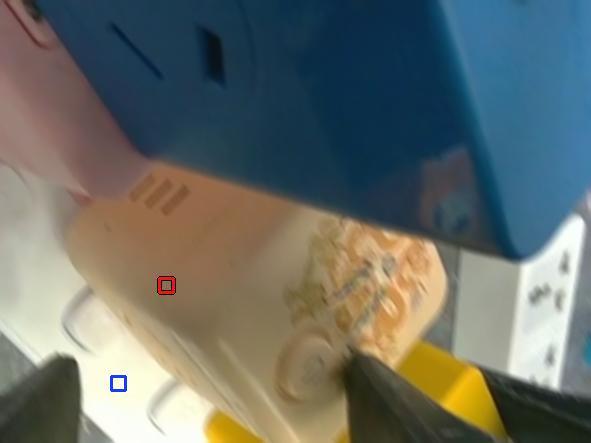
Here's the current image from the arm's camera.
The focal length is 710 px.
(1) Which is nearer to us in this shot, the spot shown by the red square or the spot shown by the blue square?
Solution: spot shown by the red square
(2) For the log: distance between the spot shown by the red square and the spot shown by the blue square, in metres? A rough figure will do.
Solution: 0.06
